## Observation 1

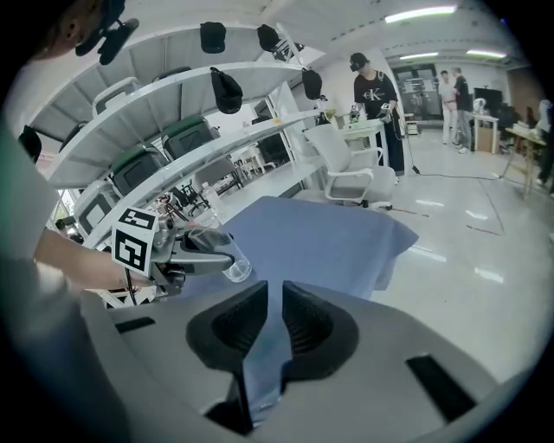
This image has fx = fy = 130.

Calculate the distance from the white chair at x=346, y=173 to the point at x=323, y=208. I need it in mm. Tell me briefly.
About 505 mm, straight-line.

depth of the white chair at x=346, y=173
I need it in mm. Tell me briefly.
741 mm or so.

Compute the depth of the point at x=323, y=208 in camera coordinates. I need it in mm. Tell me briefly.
406 mm from the camera.

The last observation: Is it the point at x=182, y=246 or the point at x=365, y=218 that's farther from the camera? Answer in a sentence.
The point at x=365, y=218 is the farther one.

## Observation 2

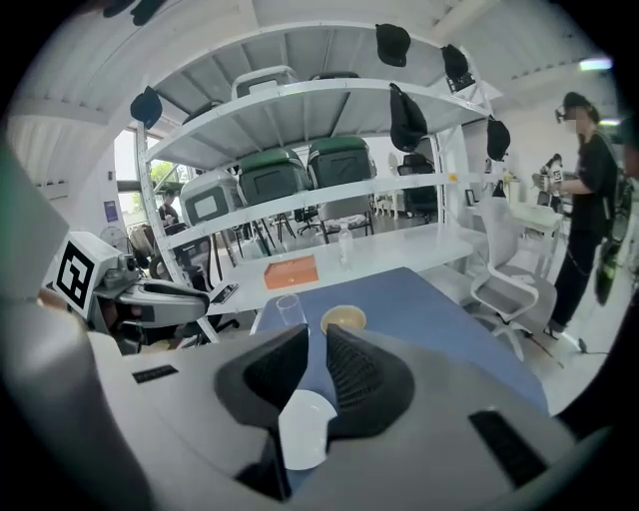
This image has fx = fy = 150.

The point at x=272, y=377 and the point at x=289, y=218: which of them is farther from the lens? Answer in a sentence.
It's the point at x=289, y=218.

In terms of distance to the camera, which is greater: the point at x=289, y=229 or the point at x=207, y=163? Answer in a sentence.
The point at x=289, y=229 is the more distant one.

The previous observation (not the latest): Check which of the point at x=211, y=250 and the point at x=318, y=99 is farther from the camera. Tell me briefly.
The point at x=318, y=99, by depth.

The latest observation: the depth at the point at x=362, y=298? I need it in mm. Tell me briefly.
Roughly 499 mm from the viewpoint.

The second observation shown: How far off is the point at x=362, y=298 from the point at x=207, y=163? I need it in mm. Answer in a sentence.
I'd say 1203 mm.

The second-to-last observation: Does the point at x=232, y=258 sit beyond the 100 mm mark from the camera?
Yes

